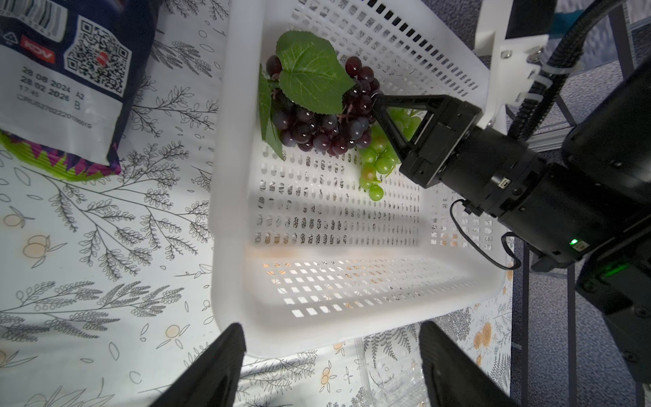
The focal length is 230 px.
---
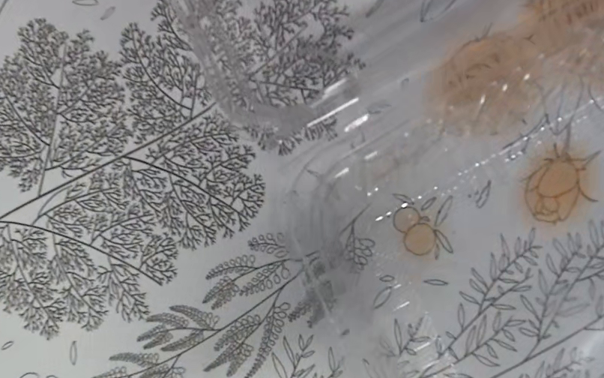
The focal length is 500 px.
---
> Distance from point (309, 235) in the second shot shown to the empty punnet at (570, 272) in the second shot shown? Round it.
8 cm
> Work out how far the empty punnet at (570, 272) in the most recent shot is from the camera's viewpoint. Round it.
16 cm
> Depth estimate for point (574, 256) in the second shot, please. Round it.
16 cm
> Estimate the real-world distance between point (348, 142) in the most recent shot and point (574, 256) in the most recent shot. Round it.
8 cm
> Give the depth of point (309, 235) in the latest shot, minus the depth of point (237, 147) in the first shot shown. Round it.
6 cm
